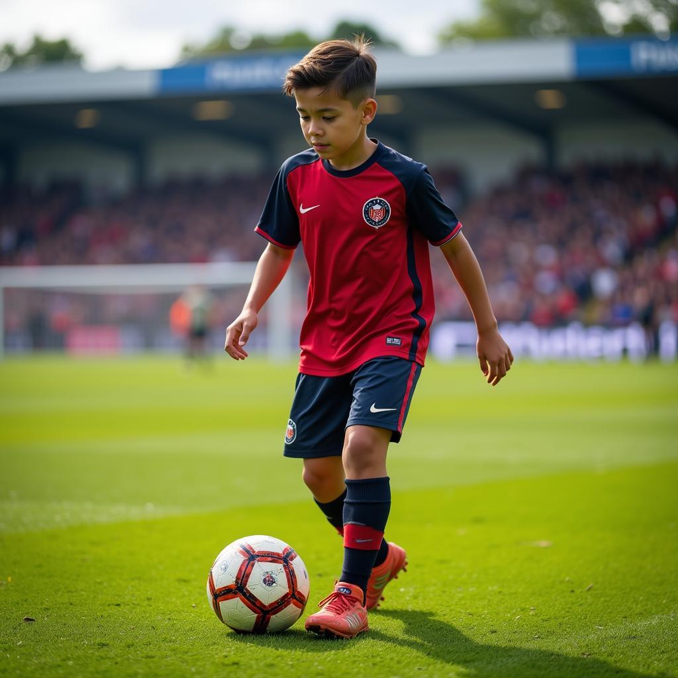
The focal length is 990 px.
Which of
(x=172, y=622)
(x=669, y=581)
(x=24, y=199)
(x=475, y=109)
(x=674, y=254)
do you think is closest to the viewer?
(x=172, y=622)

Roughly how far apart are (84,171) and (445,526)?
133 ft

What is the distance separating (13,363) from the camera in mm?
27406

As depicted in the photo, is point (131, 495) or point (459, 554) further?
point (131, 495)

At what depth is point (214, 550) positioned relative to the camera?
497 centimetres

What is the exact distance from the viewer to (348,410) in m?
3.78

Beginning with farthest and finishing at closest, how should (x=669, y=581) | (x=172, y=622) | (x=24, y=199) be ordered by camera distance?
(x=24, y=199) > (x=669, y=581) > (x=172, y=622)

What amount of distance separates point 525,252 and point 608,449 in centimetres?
2300

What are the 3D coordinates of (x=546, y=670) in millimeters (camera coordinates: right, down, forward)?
(638, 1018, 3029)

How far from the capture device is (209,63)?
103ft

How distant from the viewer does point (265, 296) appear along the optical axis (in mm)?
4027

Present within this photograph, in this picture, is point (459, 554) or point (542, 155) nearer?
point (459, 554)

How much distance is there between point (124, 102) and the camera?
116 ft

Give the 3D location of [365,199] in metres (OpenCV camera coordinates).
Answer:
(0.10, -0.53, 3.74)

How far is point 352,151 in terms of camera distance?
12.4ft

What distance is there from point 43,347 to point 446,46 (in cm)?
3587

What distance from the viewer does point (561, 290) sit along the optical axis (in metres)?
29.2

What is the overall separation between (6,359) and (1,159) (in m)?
17.9

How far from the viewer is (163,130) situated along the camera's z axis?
133 ft

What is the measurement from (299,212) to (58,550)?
2.24 metres

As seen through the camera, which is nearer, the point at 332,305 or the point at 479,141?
the point at 332,305

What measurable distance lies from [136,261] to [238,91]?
29.3ft

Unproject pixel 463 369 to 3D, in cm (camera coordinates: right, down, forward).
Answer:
(296, 72, 2352)
